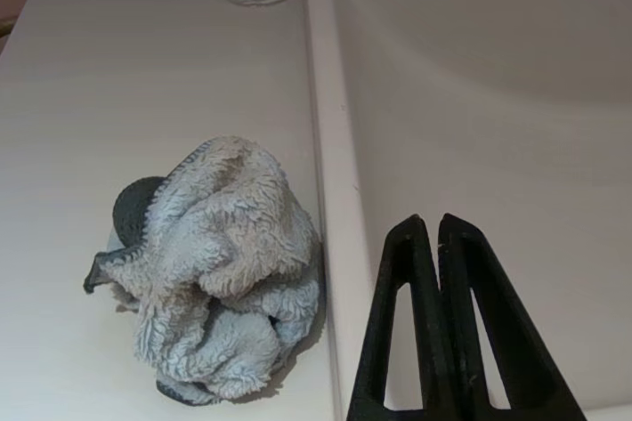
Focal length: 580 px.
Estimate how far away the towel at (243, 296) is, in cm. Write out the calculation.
Actual span ≈ 8.1 cm
Edge pixels: (145, 210), (298, 345)
Span in pixels = sqrt((298 - 145)^2 + (345 - 210)^2) = 204 px
Distance = focal length * actual span / span in pixels = 580 * 8.1 / 204 = 23.0 cm
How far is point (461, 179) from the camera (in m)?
0.37
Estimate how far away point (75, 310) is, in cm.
28.6
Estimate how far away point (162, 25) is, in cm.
47.6
